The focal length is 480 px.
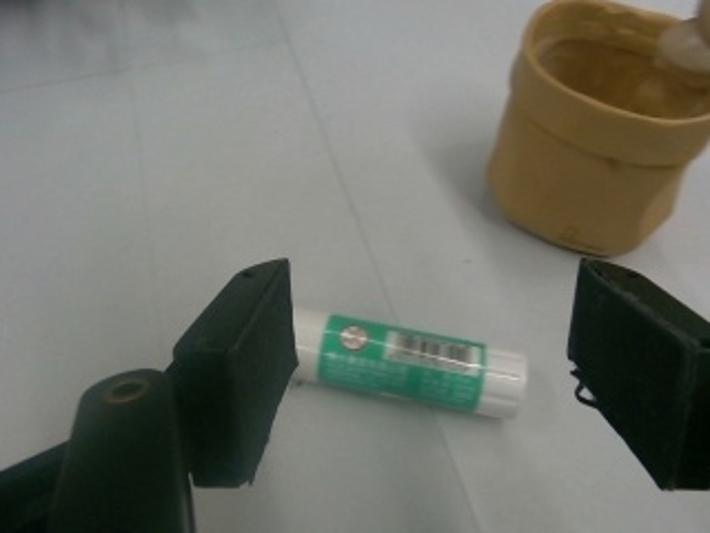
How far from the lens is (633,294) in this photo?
7.8 cm

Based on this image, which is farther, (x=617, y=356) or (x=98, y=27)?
(x=98, y=27)

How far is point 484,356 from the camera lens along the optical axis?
0.163 meters

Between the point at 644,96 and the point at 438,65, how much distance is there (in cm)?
12.2

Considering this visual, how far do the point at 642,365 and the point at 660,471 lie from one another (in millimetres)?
16

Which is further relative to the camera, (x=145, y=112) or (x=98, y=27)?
(x=98, y=27)

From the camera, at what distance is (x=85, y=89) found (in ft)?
0.907

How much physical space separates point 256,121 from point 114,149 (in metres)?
0.073

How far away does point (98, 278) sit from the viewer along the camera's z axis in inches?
8.46

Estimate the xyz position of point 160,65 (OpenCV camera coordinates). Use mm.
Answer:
(-112, -116, 287)

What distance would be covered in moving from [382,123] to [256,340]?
205mm

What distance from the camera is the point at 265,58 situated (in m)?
0.289

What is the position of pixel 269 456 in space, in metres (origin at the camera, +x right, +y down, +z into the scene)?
(-0.030, 0.067, 0.173)

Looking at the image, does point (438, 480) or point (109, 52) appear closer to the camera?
point (438, 480)

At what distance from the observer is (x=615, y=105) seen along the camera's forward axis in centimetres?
21.1

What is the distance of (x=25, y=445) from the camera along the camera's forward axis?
0.178 meters

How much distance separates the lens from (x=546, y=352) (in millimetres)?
188
